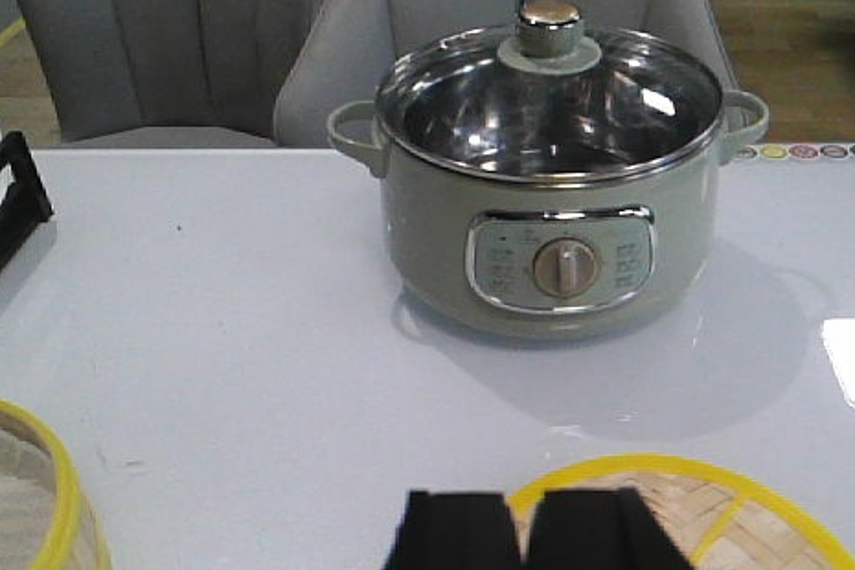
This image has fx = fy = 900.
<question>What would a ruler say the lid @ (547, 100) is, lengthwise?
Options: 9.1 inches | 5.1 inches</question>
<answer>9.1 inches</answer>
